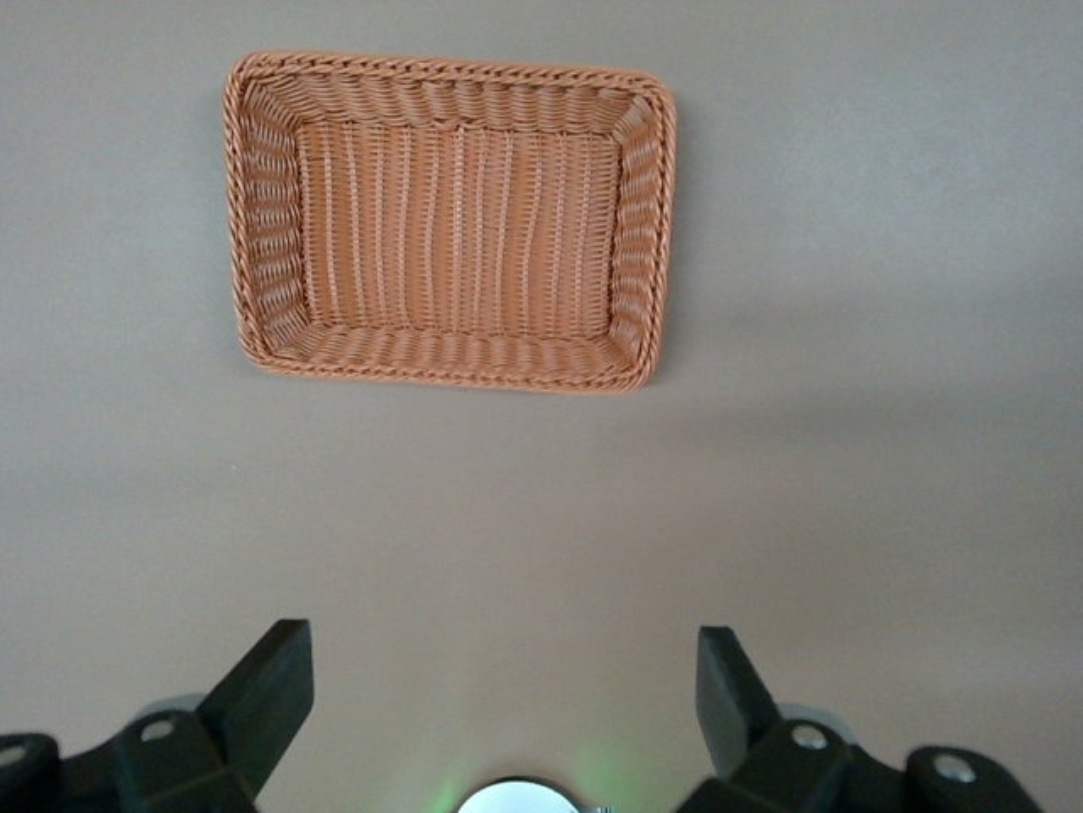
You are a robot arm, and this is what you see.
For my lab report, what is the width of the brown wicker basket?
34.3 centimeters
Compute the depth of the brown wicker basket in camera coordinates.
56.6 centimeters
